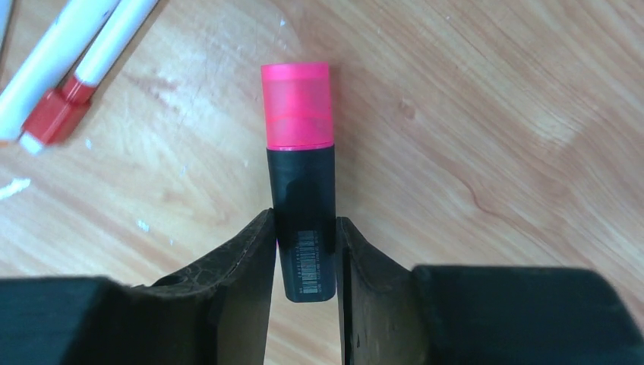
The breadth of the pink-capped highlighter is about 2.6 centimetres.
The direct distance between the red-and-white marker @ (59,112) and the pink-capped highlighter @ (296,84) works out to 10.3 centimetres.
